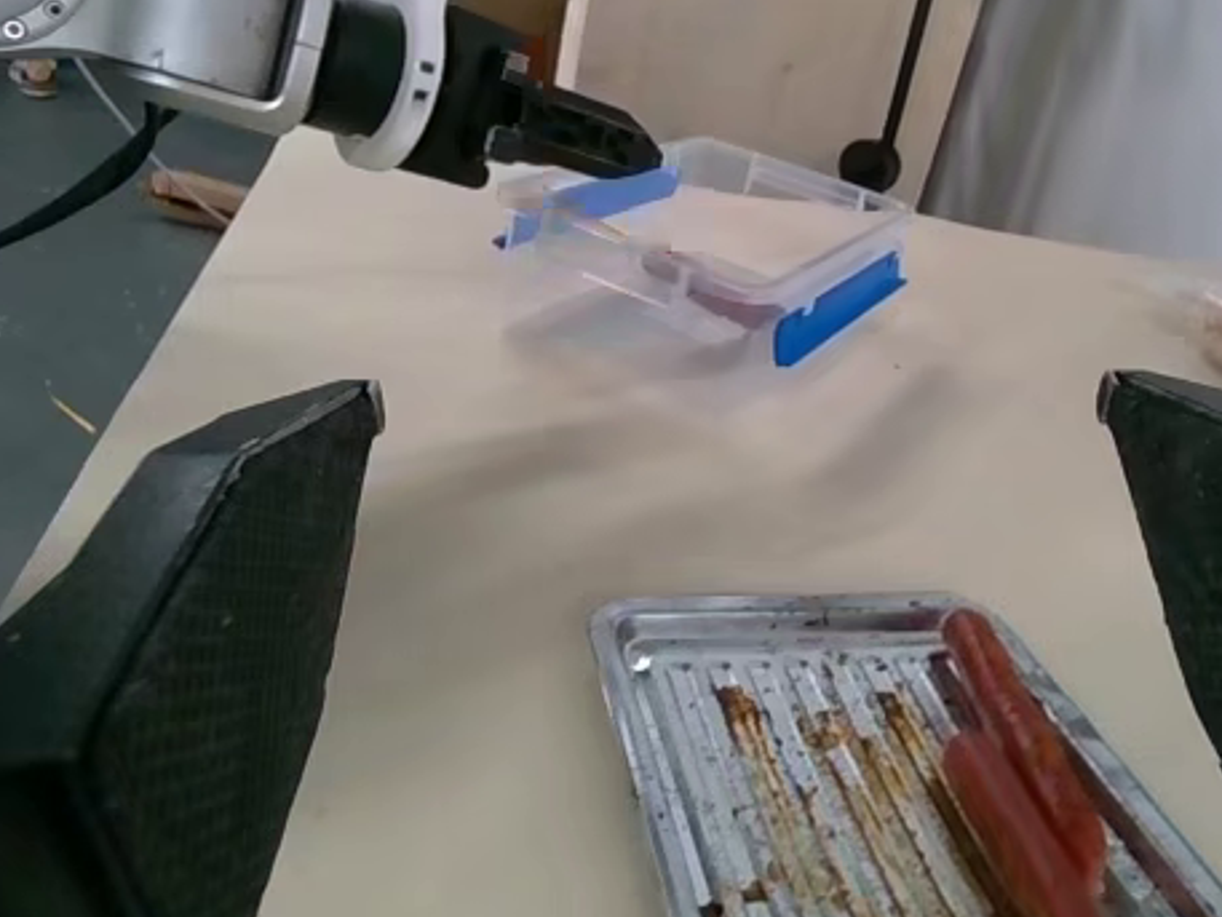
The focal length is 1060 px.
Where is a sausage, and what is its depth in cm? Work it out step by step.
Location: (1020, 846)
Endpoints: (999, 878), (1060, 845)
Size in pixels = √((1060 - 999)² + (878 - 845)²) = 69 px
Real size ≈ 1.7 cm
Distance = focal length · real size / size in pixels = 1060 · 1.7 / 69 = 26.1 cm
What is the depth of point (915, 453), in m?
0.47
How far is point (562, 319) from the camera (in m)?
0.51
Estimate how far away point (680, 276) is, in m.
0.44
